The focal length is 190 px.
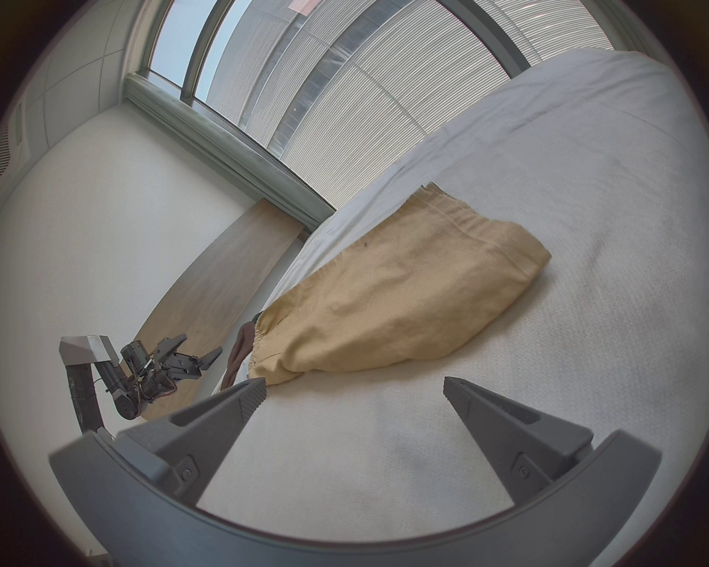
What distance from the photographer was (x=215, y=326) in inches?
32.77

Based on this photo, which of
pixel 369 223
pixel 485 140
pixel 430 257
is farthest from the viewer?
pixel 369 223

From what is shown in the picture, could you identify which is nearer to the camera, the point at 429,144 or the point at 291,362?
the point at 291,362

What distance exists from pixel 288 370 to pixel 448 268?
8.98 inches

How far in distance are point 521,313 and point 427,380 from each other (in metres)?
0.073

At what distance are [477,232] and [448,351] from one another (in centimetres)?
9.9

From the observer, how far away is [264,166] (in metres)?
1.058

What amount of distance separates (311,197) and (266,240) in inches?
16.18

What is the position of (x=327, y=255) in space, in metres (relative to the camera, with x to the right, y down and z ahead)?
(-0.079, -0.087, 0.574)

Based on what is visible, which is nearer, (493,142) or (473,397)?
(473,397)

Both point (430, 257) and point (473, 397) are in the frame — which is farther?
point (430, 257)

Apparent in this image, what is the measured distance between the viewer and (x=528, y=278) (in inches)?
3.61

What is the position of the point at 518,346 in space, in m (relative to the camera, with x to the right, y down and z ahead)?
(0.091, 0.035, 0.082)

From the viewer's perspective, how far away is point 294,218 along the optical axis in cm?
136.4

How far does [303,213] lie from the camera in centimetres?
129.0

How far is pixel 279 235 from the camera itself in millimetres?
1245

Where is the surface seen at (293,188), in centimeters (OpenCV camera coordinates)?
(-40.0, -63.5, 115.6)

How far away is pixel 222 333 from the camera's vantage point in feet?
2.751

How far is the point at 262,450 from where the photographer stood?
0.204m

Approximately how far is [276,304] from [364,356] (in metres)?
0.316

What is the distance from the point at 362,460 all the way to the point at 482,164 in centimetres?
36.9

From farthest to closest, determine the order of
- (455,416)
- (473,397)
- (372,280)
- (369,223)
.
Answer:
1. (369,223)
2. (372,280)
3. (455,416)
4. (473,397)

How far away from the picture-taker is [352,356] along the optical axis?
0.160 metres
